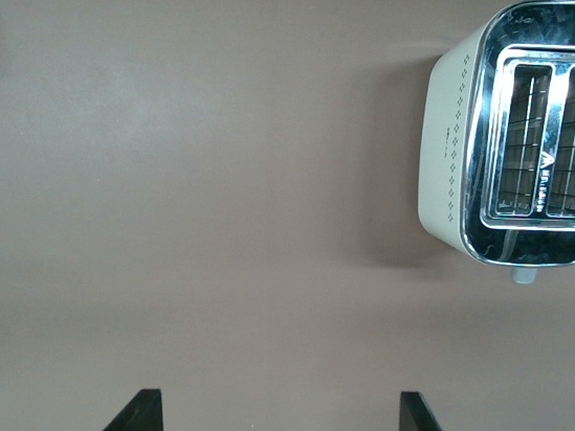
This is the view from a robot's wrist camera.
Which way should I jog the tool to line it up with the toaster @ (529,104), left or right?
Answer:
Right.
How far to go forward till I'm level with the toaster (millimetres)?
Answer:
250 mm.
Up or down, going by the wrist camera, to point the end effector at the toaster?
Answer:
Up.
